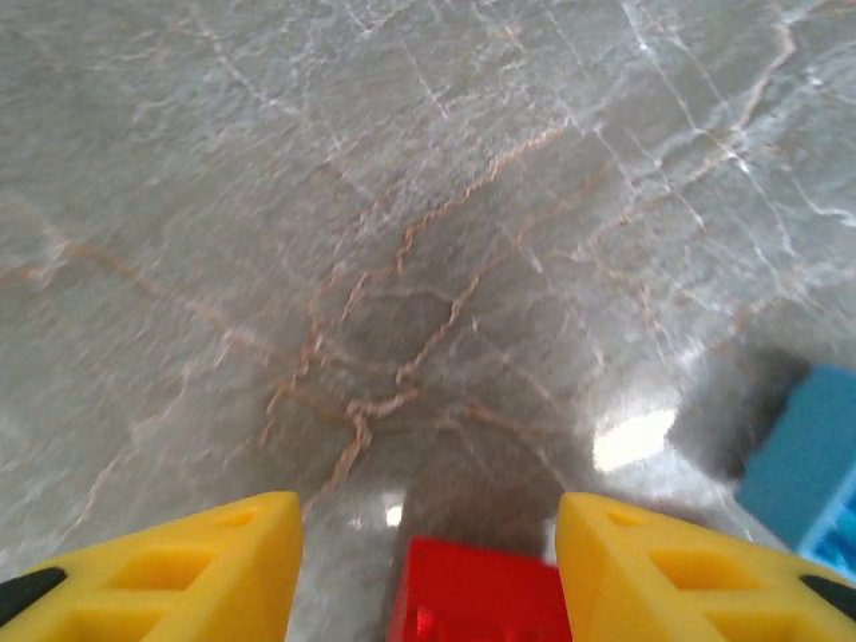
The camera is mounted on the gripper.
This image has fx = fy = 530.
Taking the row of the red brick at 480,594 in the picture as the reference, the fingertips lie above it.
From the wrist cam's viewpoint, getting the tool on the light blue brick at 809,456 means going up.
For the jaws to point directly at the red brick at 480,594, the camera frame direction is down.
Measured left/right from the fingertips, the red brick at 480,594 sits 1.0cm right.
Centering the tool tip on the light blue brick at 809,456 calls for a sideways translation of 6.7cm right.
